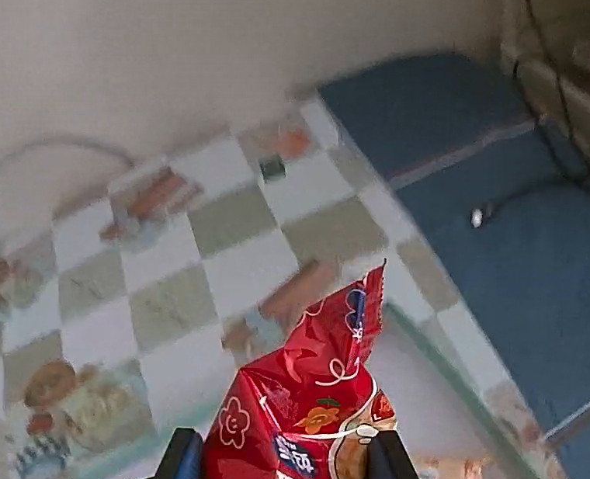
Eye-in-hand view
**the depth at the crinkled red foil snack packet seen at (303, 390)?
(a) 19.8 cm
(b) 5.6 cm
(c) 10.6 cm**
(c) 10.6 cm

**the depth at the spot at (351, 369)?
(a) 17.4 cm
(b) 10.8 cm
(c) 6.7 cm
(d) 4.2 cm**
(b) 10.8 cm

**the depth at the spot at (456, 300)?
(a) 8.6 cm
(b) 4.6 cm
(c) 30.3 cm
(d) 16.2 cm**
(c) 30.3 cm

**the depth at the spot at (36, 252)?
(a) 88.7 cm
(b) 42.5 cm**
(b) 42.5 cm

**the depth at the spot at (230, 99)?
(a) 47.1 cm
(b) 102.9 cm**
(a) 47.1 cm

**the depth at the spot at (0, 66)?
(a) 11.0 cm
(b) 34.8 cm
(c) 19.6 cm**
(b) 34.8 cm

